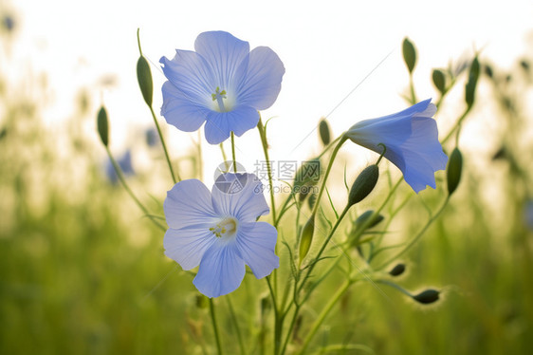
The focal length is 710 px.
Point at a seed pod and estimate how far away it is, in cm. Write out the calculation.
Pixel: (145, 80)
Endpoints: (140, 56), (150, 105)
Apparent size = √((150 − 140)² + (105 − 56)²) = 50 px
Actual size ≈ 1.0 cm
Distance = focal length × actual size / apparent size = 710 × 1.0 / 50 = 14.2 cm
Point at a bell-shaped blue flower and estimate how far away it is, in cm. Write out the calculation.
Pixel: (220, 85)
Endpoints: (163, 102), (283, 66)
Apparent size = √((283 − 163)² + (102 − 66)²) = 125 px
Actual size ≈ 2.4 cm
Distance = focal length × actual size / apparent size = 710 × 2.4 / 125 = 13.6 cm
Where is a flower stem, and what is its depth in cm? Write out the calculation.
Pixel: (130, 191)
Endpoints: (105, 146), (163, 231)
Apparent size = √((163 − 105)² + (231 − 146)²) = 103 px
Actual size ≈ 2.2 cm
Distance = focal length × actual size / apparent size = 710 × 2.2 / 103 = 15.2 cm
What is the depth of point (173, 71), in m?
0.14
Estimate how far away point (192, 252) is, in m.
0.14
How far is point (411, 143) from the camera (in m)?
0.14
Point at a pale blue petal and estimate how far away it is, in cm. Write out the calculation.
Pixel: (262, 79)
Endpoints: (254, 107), (269, 48)
Apparent size = √((269 − 254)² + (107 − 48)²) = 61 px
Actual size ≈ 1.2 cm
Distance = focal length × actual size / apparent size = 710 × 1.2 / 61 = 14.0 cm
